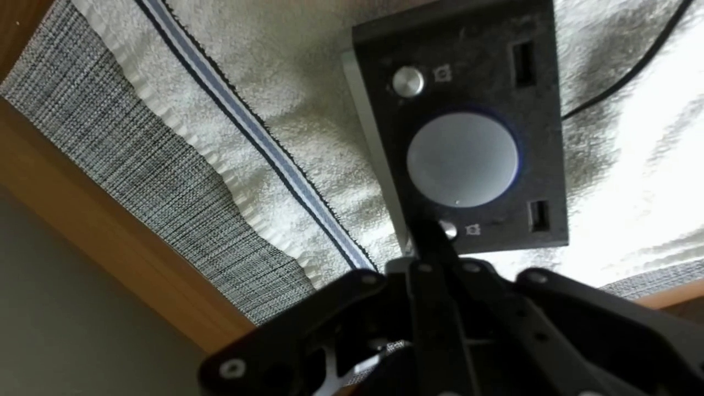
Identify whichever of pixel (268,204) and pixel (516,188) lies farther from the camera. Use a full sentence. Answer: When pixel (268,204) and pixel (516,188) are compared by camera distance, the farther is pixel (268,204).
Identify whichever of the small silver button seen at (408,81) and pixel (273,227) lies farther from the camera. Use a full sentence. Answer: When the small silver button seen at (408,81) and pixel (273,227) are compared by camera distance, the farther is pixel (273,227).
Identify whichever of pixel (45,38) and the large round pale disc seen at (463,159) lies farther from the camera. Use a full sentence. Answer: When pixel (45,38) and the large round pale disc seen at (463,159) are compared by camera distance, the farther is pixel (45,38).
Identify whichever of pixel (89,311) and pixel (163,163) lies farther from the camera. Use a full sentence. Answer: When pixel (89,311) and pixel (163,163) are compared by camera distance, the farther is pixel (89,311).
